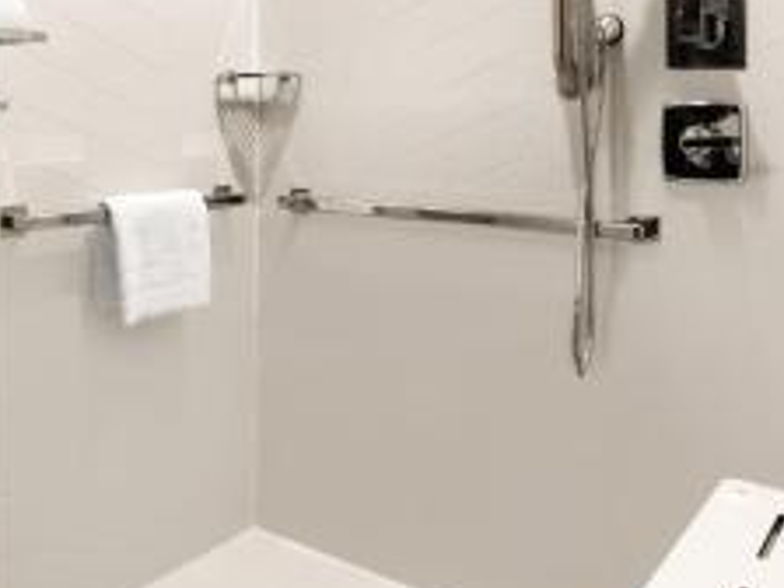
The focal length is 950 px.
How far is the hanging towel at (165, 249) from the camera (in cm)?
216.4
